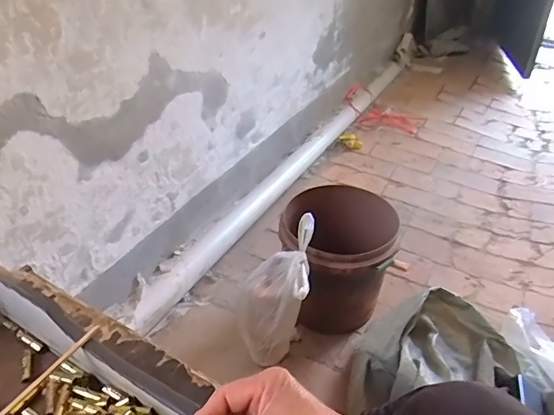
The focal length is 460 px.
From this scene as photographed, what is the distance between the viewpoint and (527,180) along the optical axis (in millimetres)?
1640

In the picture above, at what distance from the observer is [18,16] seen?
63.0 centimetres

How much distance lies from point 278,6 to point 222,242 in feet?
2.069

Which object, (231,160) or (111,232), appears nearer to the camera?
(111,232)

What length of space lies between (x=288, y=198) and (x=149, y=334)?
2.138 feet

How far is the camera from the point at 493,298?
3.737ft

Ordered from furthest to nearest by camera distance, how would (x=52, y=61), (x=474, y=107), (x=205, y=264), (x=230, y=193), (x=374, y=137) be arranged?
(x=474, y=107)
(x=374, y=137)
(x=230, y=193)
(x=205, y=264)
(x=52, y=61)

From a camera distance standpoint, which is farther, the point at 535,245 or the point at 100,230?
the point at 535,245

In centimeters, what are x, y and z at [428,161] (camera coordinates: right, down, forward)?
(57.2, -17.4, 170.5)

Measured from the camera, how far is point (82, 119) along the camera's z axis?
30.63 inches

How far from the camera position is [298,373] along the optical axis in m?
0.920

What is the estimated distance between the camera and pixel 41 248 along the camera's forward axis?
79.4cm

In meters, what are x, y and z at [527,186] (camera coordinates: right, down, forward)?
(0.897, -0.077, 1.602)

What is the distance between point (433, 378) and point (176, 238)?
2.243 ft

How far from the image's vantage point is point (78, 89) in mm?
749

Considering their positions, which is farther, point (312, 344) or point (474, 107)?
point (474, 107)

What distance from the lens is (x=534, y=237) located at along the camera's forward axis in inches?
53.35

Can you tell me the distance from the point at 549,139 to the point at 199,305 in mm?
1626

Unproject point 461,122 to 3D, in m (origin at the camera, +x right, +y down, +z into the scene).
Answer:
(0.817, -0.375, 1.993)

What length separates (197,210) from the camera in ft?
3.872

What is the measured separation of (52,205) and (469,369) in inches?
30.16

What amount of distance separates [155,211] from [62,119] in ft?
1.081

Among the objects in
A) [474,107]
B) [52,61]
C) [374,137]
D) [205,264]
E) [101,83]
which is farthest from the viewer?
[474,107]
